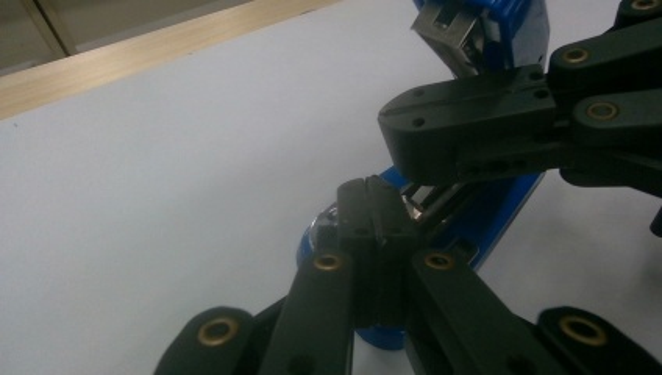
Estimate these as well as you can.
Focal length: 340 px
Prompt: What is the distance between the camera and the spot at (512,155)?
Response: 3.1 in.

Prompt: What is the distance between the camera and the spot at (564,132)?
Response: 3.0 in.

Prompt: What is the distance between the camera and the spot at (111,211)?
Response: 5.9 in.

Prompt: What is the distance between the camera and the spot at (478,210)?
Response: 5.5 in.

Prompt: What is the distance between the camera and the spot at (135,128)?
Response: 7.4 in.

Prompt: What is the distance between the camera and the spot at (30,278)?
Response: 5.1 in.

